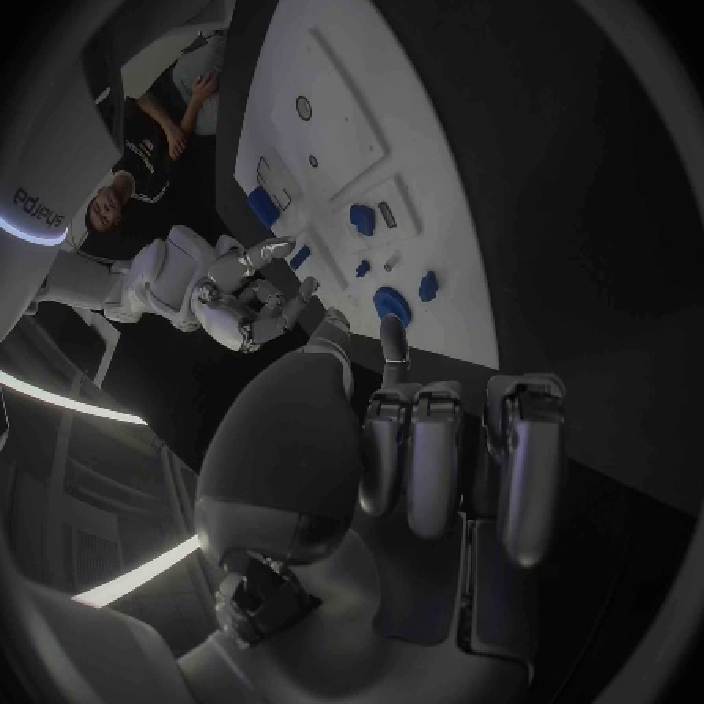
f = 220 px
Depth estimate for the point at (358,251), please.
26.8 centimeters
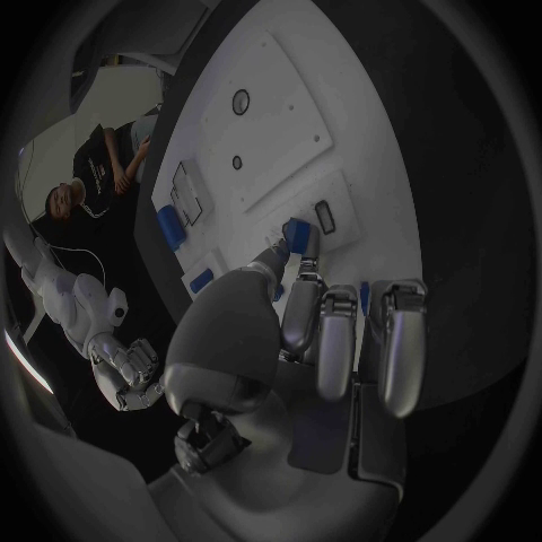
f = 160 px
Depth estimate for the point at (390,245), please.
11.4 centimeters
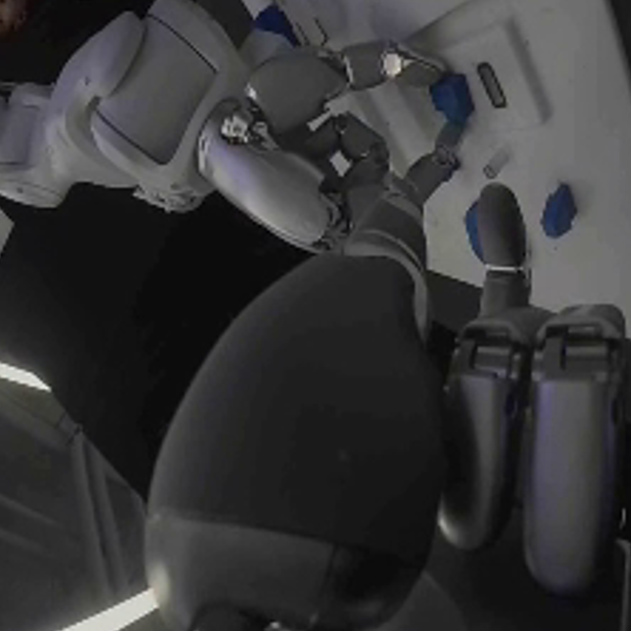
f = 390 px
Depth estimate for the point at (294,12), please.
30.0 centimeters
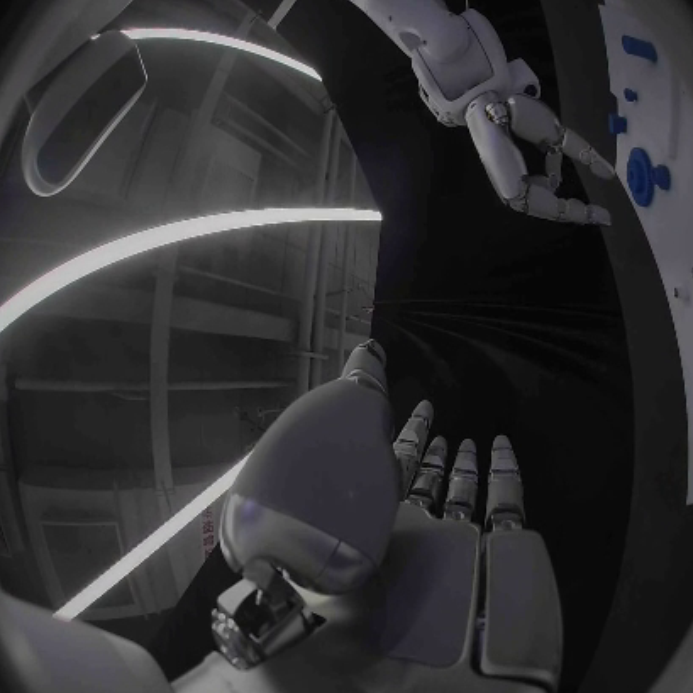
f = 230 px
Depth estimate for the point at (248,332), please.
214.6 centimeters
